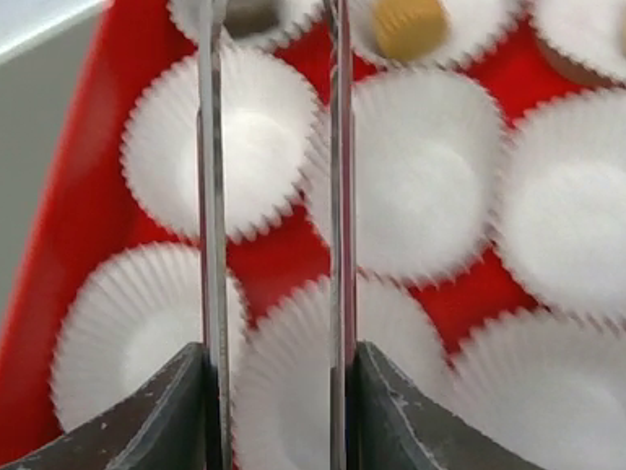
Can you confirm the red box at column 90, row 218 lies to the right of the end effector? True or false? False.
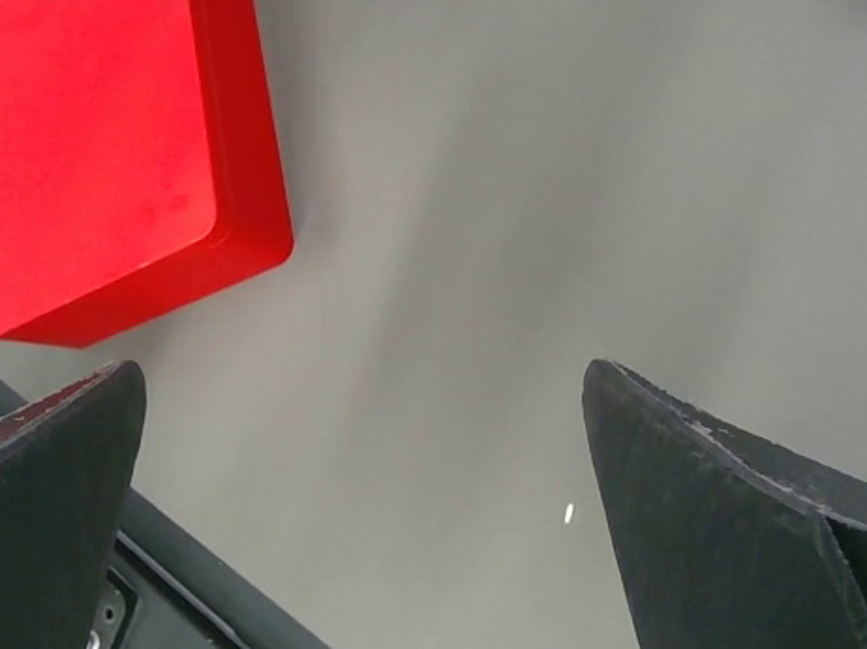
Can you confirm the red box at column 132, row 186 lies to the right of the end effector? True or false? False.
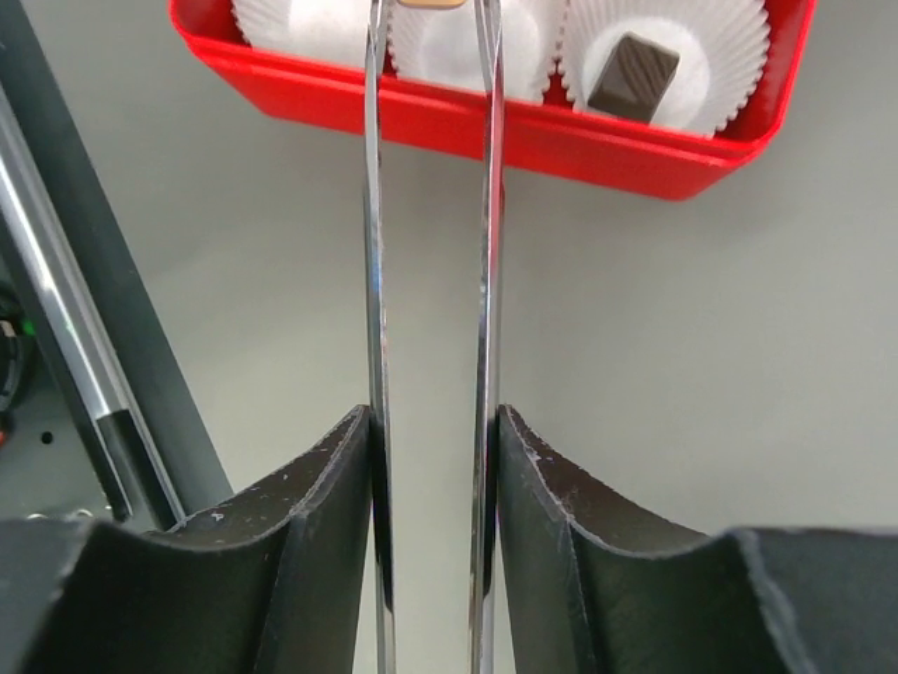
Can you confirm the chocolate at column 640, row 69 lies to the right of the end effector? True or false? True.
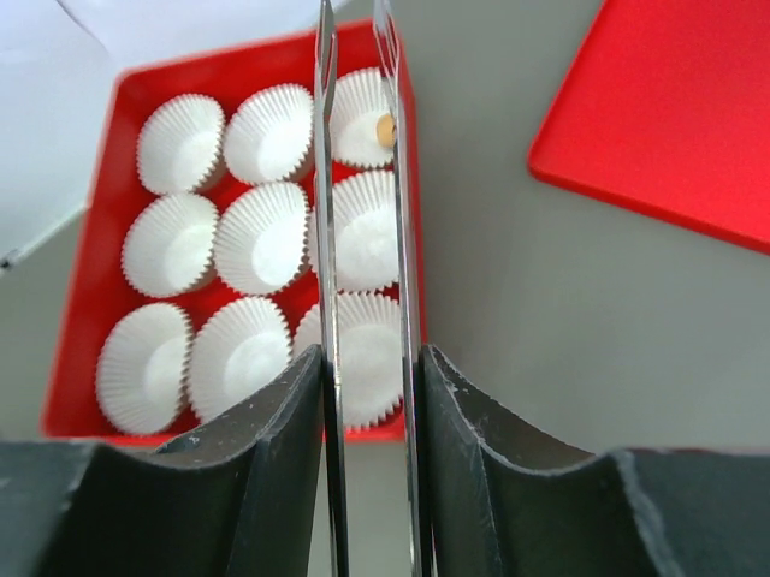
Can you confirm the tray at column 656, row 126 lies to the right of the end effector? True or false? True.
